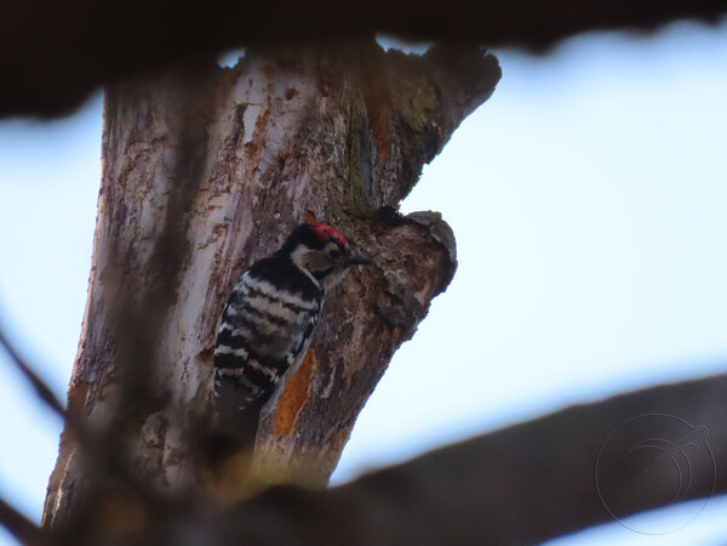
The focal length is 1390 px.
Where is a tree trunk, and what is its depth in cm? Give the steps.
Pixel: (229, 217)
Opposite edges: (62, 523), (389, 53)
Size in the image = sqrt((389 - 62)^2 + (523 - 53)^2) = 573 px
Actual size ≈ 31.0 cm
Distance from the camera = focal length * actual size / size in the image = 1390 * 31.0 / 573 = 75.2 cm
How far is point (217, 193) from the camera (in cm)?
77.3
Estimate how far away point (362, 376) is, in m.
0.748
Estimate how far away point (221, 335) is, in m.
0.741
